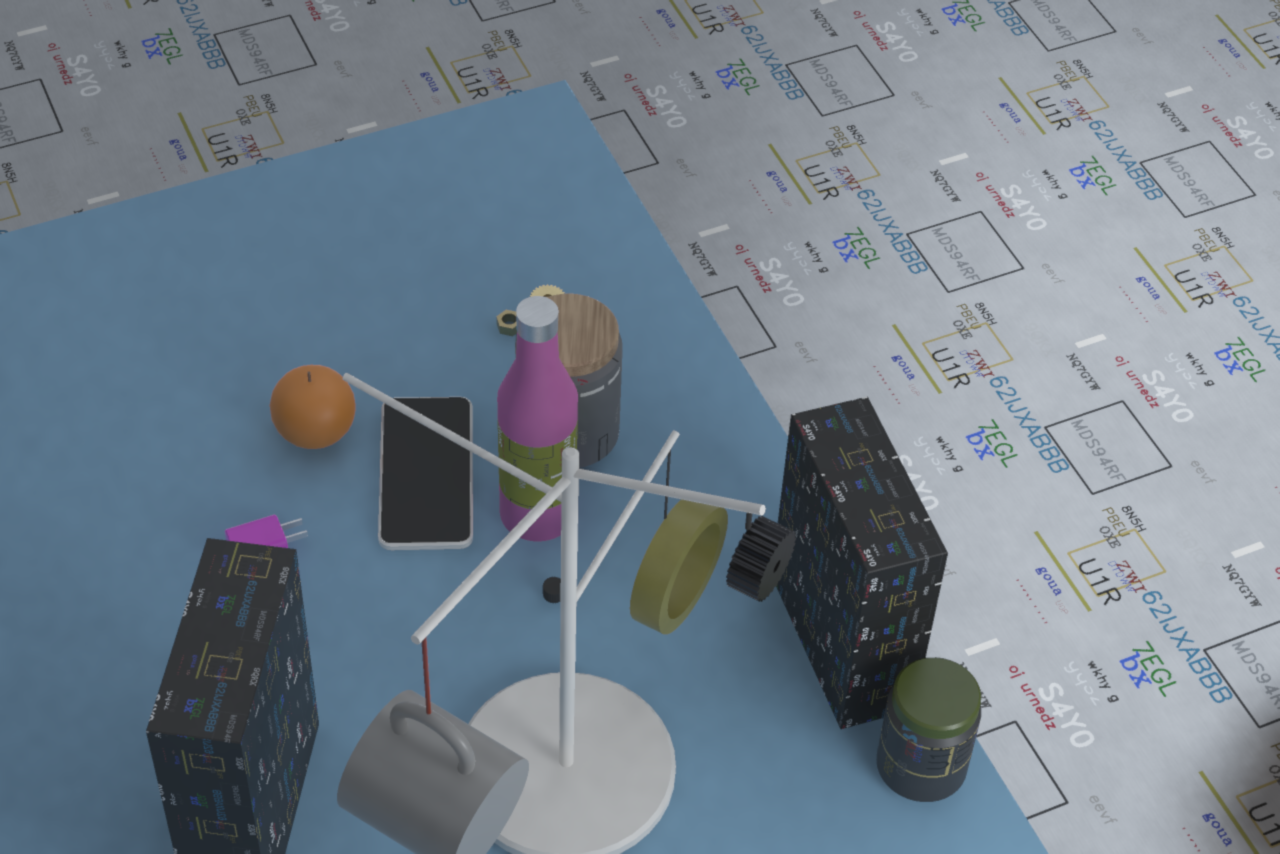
Do you think the phone located at (426, 476) or the box located at (236, 705) is closer to the camera?
=> The box.
Which lies at the greater depth: the jar located at (929, 729) or pixel (1150, 778)?
=> Pixel (1150, 778).
How far is the cap located at (552, 589) from where the picture was taken in feet? Round it.
=> 6 ft.
